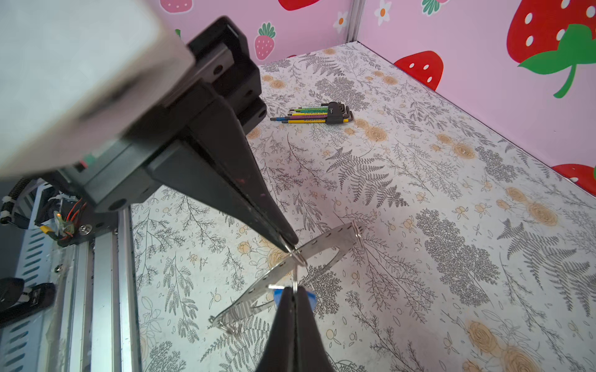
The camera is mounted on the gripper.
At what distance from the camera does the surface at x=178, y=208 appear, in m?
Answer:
0.337m
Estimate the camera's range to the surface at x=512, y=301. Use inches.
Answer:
10.5in
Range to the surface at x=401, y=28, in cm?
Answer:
59.5cm
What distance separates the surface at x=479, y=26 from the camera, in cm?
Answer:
44.9cm
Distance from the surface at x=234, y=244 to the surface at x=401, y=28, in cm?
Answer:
69.4cm
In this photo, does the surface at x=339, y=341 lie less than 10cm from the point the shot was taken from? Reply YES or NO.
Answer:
NO
